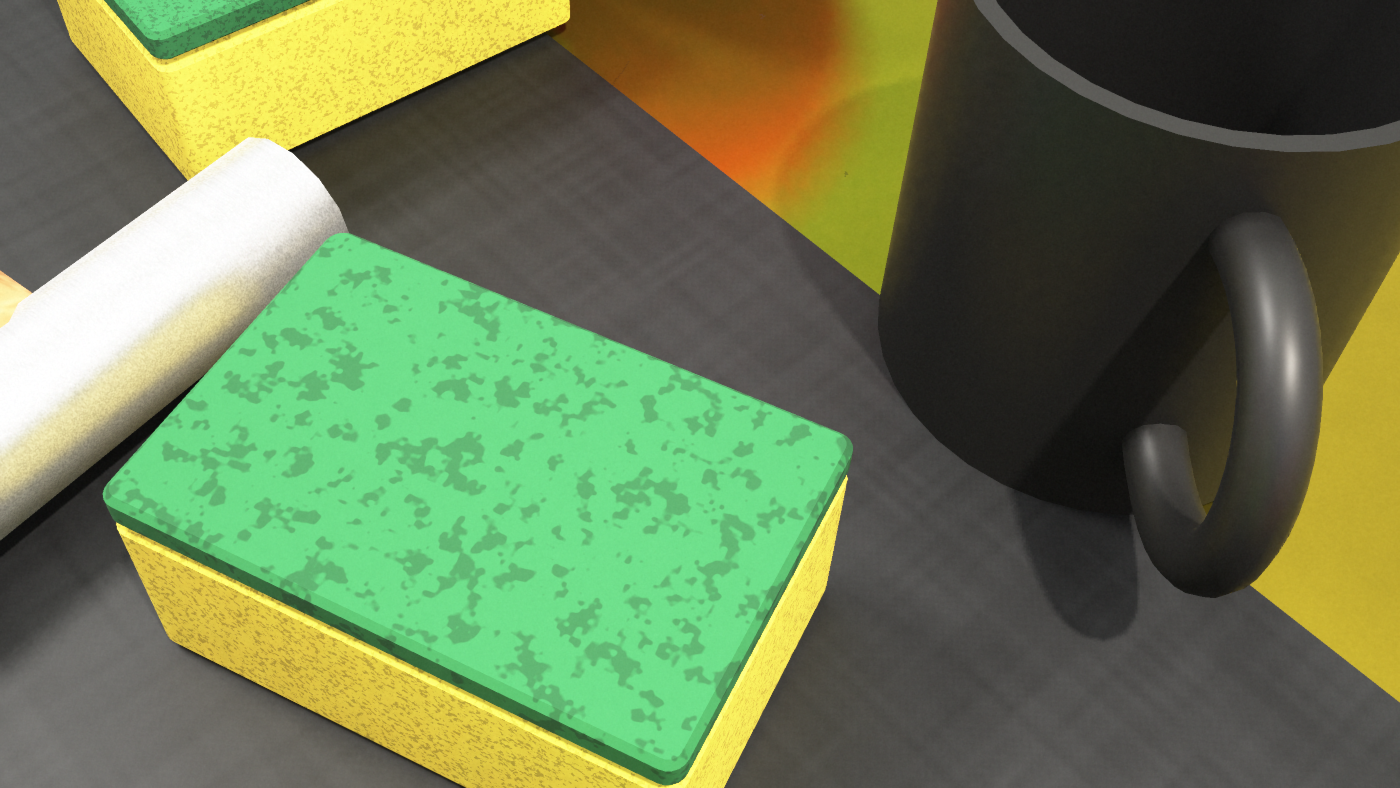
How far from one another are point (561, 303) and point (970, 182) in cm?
8.6

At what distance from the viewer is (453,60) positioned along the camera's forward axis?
30.9cm

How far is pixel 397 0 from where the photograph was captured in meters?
0.289

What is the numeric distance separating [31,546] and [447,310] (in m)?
0.079

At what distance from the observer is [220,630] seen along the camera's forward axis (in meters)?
0.218

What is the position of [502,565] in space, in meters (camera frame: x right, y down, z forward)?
(-0.025, 0.022, 0.198)

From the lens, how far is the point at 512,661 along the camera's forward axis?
0.190m

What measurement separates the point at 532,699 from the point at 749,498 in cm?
4.0

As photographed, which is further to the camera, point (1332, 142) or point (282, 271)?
point (282, 271)

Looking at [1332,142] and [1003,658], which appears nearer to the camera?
[1332,142]

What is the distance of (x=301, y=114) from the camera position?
292 millimetres

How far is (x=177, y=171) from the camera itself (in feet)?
0.965

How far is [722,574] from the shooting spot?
199 mm

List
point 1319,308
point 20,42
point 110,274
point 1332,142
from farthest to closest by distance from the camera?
point 20,42, point 110,274, point 1319,308, point 1332,142

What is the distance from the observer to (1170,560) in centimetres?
21.3

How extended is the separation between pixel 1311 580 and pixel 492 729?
13.6 centimetres

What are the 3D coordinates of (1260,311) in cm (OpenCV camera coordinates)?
(6.8, -1.0, 18.9)
